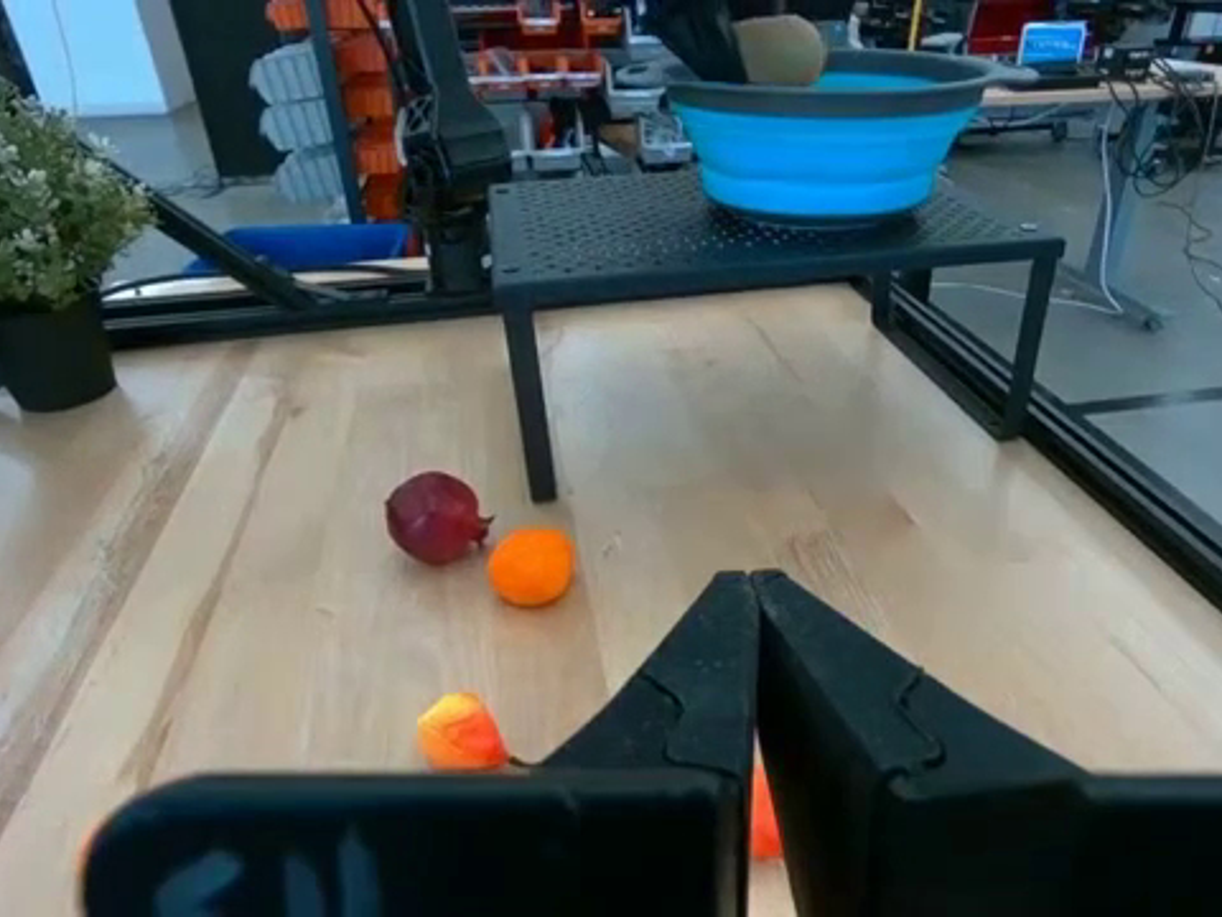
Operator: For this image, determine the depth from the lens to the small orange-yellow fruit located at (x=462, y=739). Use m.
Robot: 0.319 metres
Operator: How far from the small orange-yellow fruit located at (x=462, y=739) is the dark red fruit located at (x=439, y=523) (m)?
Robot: 0.134 metres
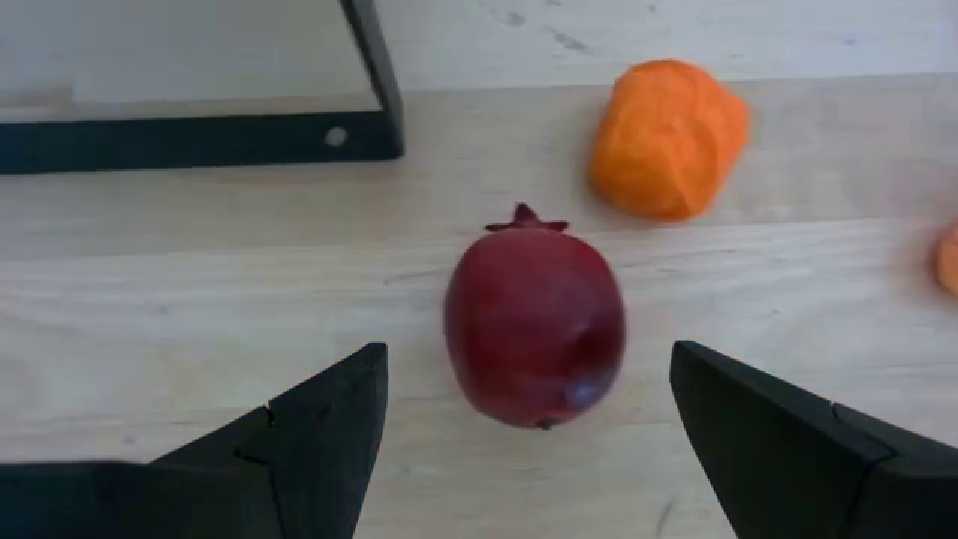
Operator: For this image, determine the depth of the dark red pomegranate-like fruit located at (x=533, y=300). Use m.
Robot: 0.104 metres
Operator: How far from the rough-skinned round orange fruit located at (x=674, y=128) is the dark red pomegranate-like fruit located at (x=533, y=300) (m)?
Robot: 0.060 metres
